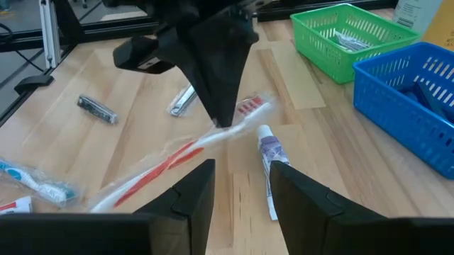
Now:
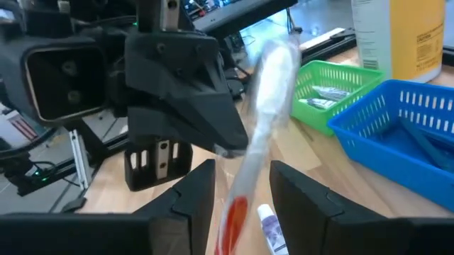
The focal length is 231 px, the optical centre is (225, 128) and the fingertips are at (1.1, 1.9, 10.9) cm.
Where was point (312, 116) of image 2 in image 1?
[331, 58]
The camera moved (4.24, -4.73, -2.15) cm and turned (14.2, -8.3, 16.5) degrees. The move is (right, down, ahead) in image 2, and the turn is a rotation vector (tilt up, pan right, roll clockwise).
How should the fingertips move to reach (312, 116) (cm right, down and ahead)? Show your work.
Match in image 1: (331, 58)
Lens distortion: small
Corrected for the turn = (331, 58) rotated by (-14.2, 8.3, -16.5) degrees = (349, 82)
Disparity in x = 349 - 312 = 37 px
Pixels from centre = 349 - 225 = 124 px
Depth = (focal length × move right - pixels from centre × move ahead) / disparity = (231 × 4.24 - 124 × (-2.15)) / 37 = (979.44 - (-266.6)) / 37 = 1246.04 / 37 = 33.7 cm
Right of the camera = (x - centre x) × depth / focal length = (312 - 225) × 33.7 / 231 = 12.7 cm
Down from the camera = (y - centre y) × depth / focal length = (116 - 128) × 33.7 / 231 = -1.8 cm
From the fingertips = (right, down, depth) - fingertips = (12.7, -1.8, 33.7) - (1.1, 1.9, 10.9) = (11.6, -3.7, 22.8) cm
Would the fingertips close on that exact spot? no
